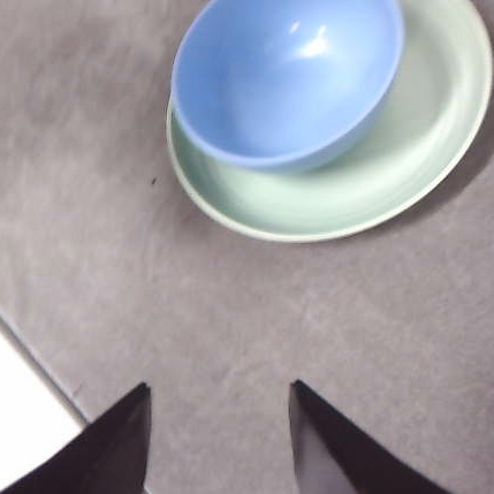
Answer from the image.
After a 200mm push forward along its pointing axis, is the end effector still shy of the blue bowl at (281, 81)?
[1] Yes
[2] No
[1] Yes
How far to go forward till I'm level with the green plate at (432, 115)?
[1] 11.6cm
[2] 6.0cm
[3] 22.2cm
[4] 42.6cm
[3] 22.2cm
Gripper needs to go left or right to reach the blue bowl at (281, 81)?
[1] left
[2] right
[2] right
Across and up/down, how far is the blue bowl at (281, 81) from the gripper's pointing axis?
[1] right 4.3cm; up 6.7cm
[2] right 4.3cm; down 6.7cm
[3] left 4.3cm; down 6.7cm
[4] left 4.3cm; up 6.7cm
[1] right 4.3cm; up 6.7cm
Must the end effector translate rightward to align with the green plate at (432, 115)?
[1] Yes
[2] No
[1] Yes
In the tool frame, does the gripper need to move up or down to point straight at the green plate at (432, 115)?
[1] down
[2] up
[2] up
